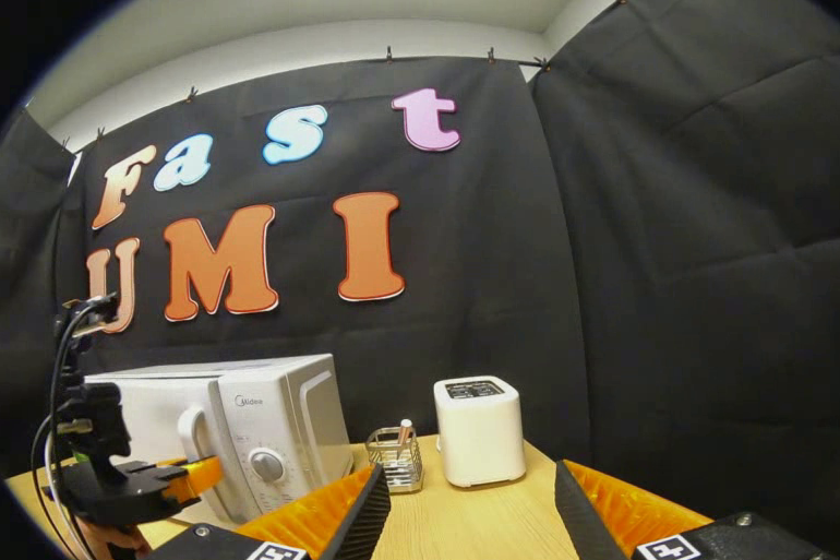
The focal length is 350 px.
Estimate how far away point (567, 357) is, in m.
0.861
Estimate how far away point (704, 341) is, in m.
0.564
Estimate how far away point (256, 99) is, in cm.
72.8
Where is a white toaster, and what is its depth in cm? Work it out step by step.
Location: (480, 431)
Edge pixels: (438, 435), (522, 427)
Size in the image = √((522 - 438)² + (435 - 427)²) = 84 px
True size ≈ 12.2 cm
Depth = focal length × true size / size in the image = 350 × 12.2 / 84 = 50.8 cm
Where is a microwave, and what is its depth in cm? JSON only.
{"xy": [244, 425], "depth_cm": 30.6}
